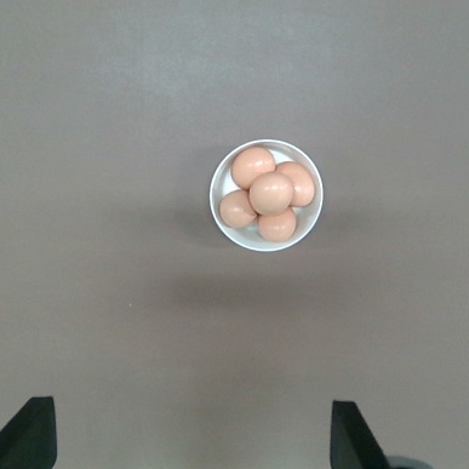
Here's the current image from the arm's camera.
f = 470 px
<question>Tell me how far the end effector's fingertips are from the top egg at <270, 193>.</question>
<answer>That's about 33.5 centimetres.</answer>
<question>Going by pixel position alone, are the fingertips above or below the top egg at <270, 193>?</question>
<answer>In the picture, the fingertips are below the top egg at <270, 193>.</answer>
